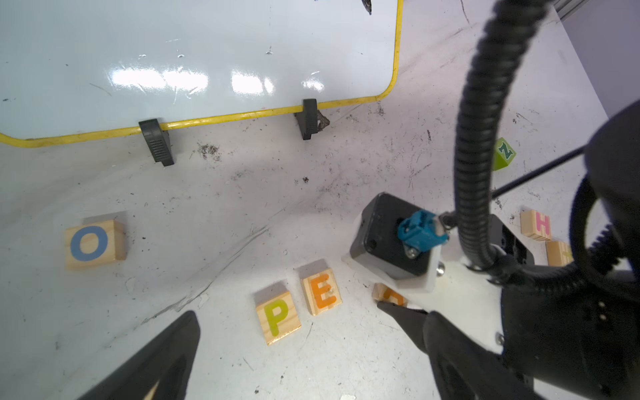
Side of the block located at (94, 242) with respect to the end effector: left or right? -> Left.
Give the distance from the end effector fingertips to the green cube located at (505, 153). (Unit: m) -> 0.342 m.
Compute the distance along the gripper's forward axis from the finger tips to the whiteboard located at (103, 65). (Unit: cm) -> 12.7 cm.
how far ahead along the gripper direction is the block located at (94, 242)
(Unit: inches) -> 2.9 in.
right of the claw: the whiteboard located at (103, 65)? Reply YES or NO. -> NO.
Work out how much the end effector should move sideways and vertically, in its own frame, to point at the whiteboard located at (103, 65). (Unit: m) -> Left 0.156 m; up 0.095 m.
